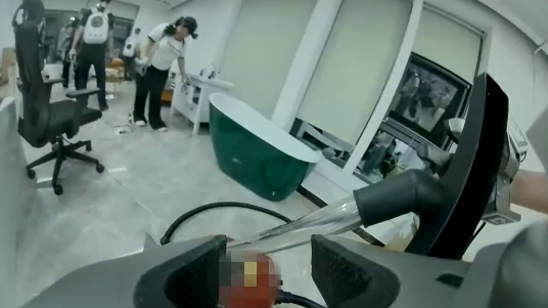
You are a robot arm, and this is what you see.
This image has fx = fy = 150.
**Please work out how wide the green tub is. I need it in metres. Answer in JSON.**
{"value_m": 0.99}

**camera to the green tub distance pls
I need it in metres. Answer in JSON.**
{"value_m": 1.24}

